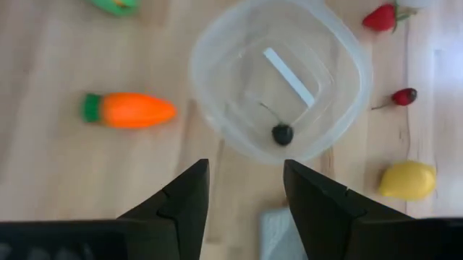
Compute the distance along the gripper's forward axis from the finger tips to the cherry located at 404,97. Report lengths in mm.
184 millimeters
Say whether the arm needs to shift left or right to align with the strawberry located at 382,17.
right
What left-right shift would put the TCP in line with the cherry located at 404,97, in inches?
7.9 inches right
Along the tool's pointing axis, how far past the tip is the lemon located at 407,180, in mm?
127 millimeters
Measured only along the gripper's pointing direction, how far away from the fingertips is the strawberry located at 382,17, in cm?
22.3 centimeters
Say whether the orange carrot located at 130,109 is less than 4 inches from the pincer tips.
no
